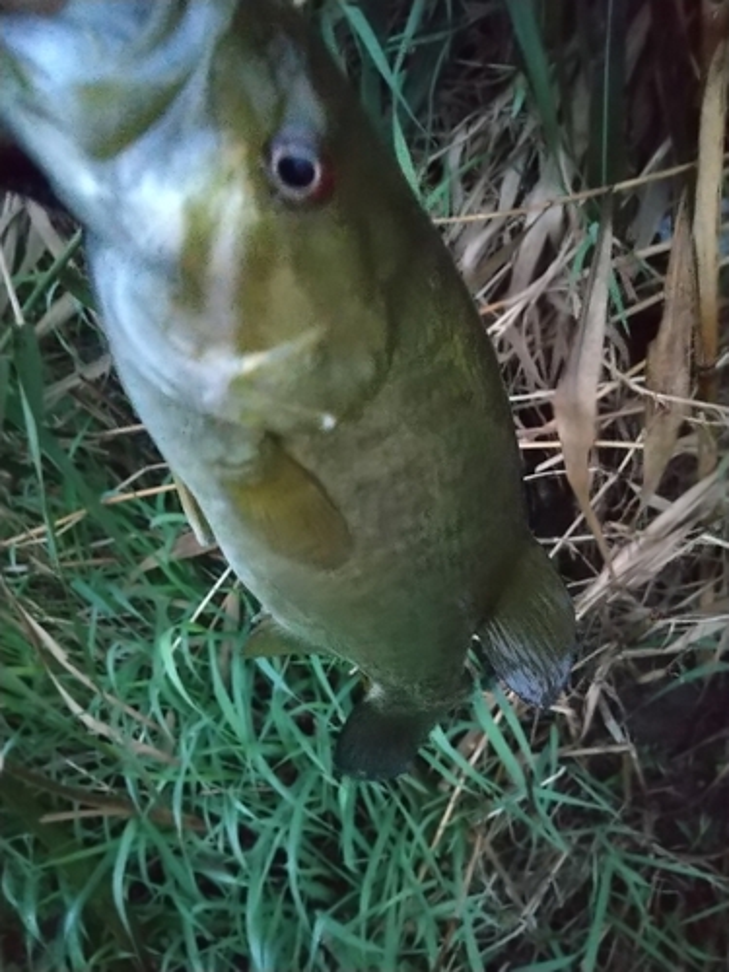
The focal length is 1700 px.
The extra depth of the brown dead leaf at (586, 380) over the point at (312, 389) is 8.7 in.
Relative to the camera, the point at (210, 208) sits at a depth of 19.2 in.
Between the point at (125, 673) and the point at (591, 45), the more distant from the lens is the point at (125, 673).
